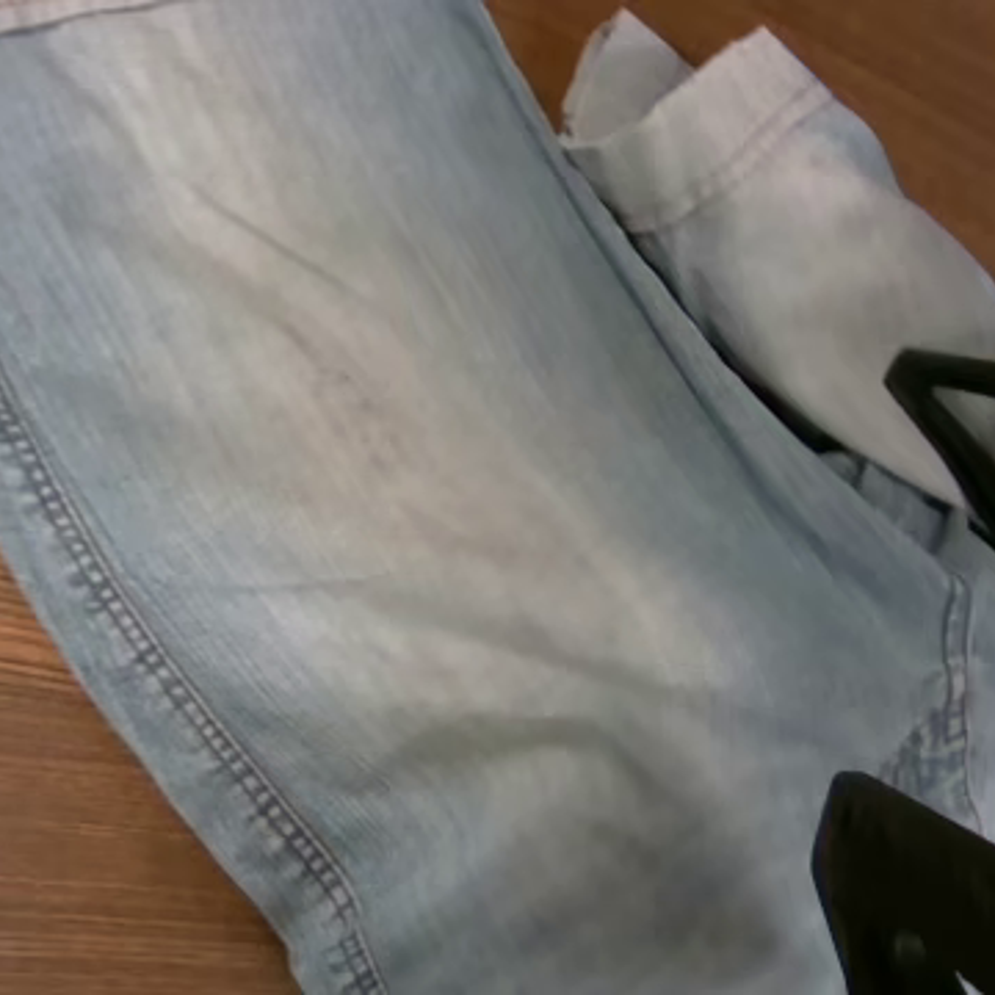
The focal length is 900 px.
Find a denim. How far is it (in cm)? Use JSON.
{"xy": [490, 620], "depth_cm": 28.2}
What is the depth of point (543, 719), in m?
0.287
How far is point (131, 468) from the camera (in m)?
0.250
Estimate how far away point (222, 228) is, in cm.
26.3
